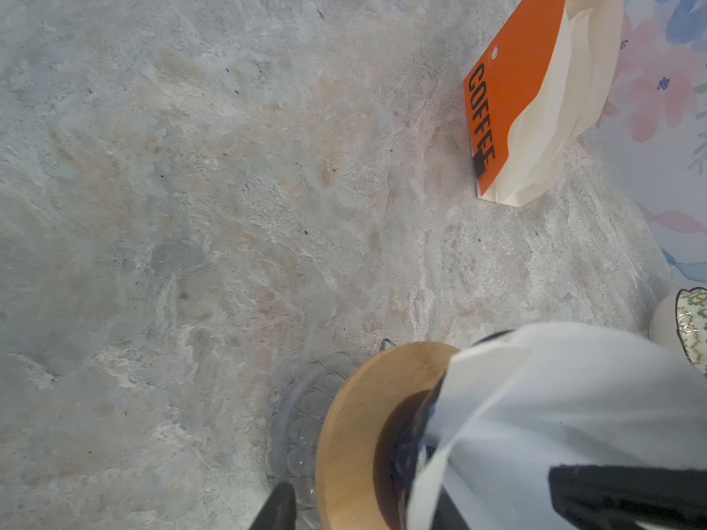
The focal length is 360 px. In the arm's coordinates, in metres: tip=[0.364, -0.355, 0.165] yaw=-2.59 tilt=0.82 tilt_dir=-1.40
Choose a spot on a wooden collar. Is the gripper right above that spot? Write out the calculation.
Wooden collar: pixel (353, 453)
Going straight down, the gripper lands at: (265, 442)
Offset right in the picture ≈ 0.016 m
Offset up in the picture ≈ 0.005 m (as if seen from straight overhead; perspective puts the point's pixel below the landing spot)
Picture right, in the arm's axes = (cos(yaw), sin(yaw)) = (cos(-2.59), sin(-2.59)) = (-0.852, -0.524)
Picture up, in the arm's axes = (-sin(yaw), cos(yaw)) = (0.524, -0.852)
Move = offset right × picture right + offset up × picture up = 0.016 × (-0.852, -0.524) + 0.005 × (0.524, -0.852) = (-0.011, -0.013) m
Goal = tip + move = (0.364, -0.355) + (-0.011, -0.013) = (0.353, -0.368) m
Length of the move = √((-0.011)² + (-0.013)²) = 0.017 m
Lined up (within 0.02 m)? 0.017 < 0.02, so yes
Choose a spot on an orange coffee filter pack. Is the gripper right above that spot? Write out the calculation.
Orange coffee filter pack: pixel (510, 89)
Going straight down, the gripper lands at: (265, 442)
Offset right in the picture ≈ 0.179 m
Offset up in the picture ≈ 0.264 m
Picture right, in the arm's axes = (cos(yaw), sin(yaw)) = (cos(-2.59), sin(-2.59)) = (-0.852, -0.524)
Picture up, in the arm's axes = (-sin(yaw), cos(yaw)) = (0.524, -0.852)
Move = offset right × picture right + offset up × picture up = 0.179 × (-0.852, -0.524) + 0.264 × (0.524, -0.852) = (-0.014, -0.319) m
Goal = tip + move = (0.364, -0.355) + (-0.014, -0.319) = (0.350, -0.674) m
Length of the move = √((-0.014)² + (-0.319)²) = 0.319 m
Lined up (within 0.02 m)? 0.319 ≥ 0.02, so no
